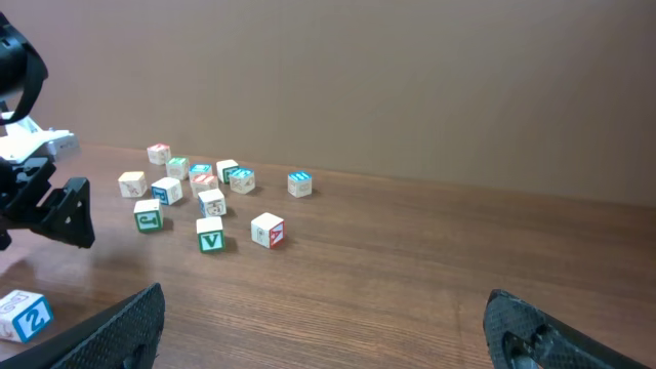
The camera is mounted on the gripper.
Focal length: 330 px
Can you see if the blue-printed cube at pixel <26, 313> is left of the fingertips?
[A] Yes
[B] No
A
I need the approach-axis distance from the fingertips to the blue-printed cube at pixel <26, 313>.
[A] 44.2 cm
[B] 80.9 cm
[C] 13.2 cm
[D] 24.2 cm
C
